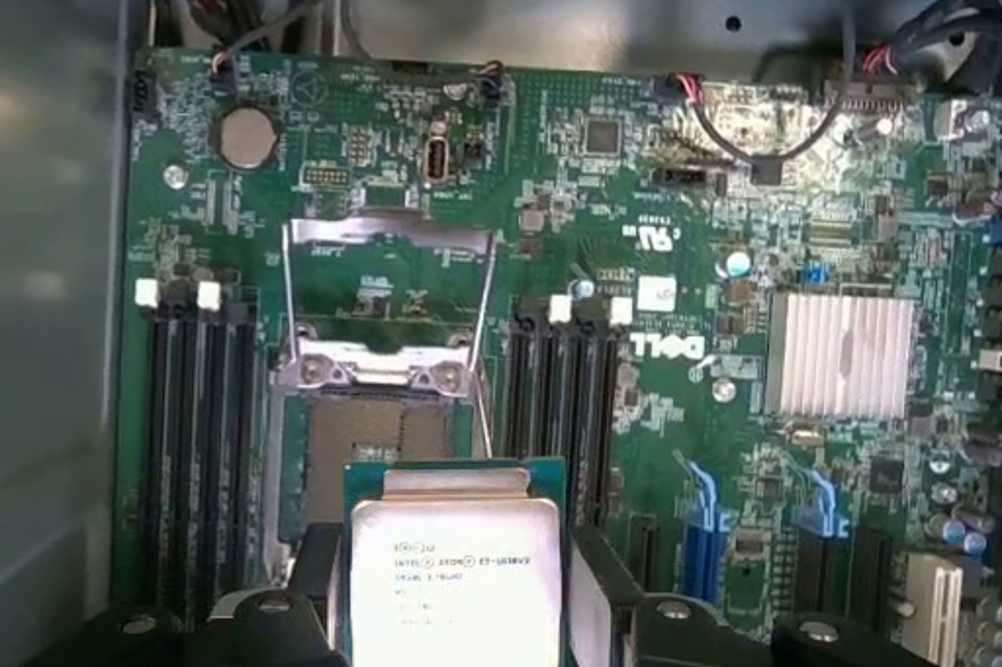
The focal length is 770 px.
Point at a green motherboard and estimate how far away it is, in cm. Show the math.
Pixel: (627, 231)
Edge pixels: (122, 332), (978, 376)
Size in pixels = √((978 − 122)² + (376 − 332)²) = 857 px
Real size ≈ 30.0 cm
Depth = focal length × real size ÷ size in pixels = 770 × 30.0 ÷ 857 = 27.0 cm
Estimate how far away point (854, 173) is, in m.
0.264
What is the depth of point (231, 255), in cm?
26.5
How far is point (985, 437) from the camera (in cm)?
26.7
